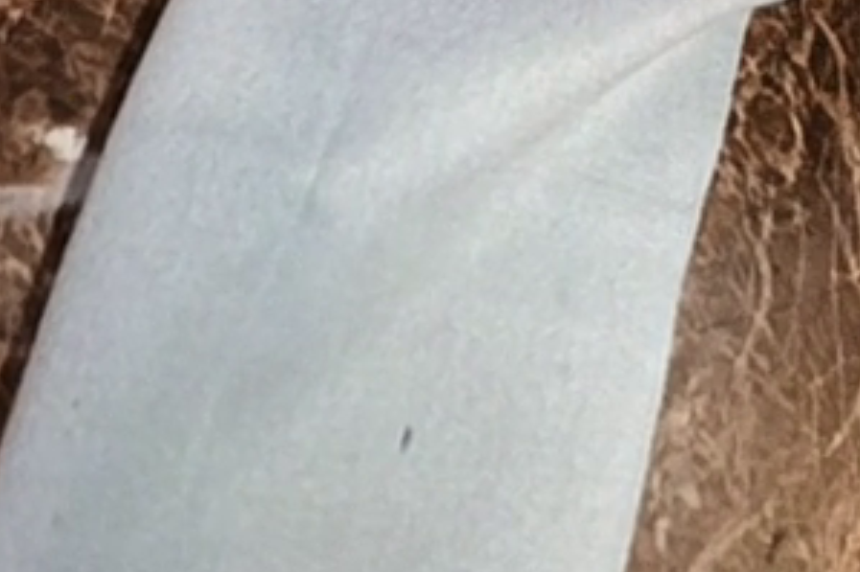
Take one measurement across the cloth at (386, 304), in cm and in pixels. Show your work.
Physical size ~ 6.5 cm
Edge pixels: (81, 212), (660, 387)
Apparent size = sqrt((660 - 81)**2 + (387 - 212)**2) = 605 px
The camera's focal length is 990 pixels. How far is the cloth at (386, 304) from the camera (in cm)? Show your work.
Depth = focal length * physical size / apparent size = 990 * 6.5 / 605 = 10.6 cm
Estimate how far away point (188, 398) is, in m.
0.097
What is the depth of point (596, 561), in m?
0.106
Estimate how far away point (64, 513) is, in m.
0.095
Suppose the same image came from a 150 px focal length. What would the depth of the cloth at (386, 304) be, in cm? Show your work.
Depth = focal length * physical size / apparent size = 150 * 6.5 / 605 = 1.6 cm
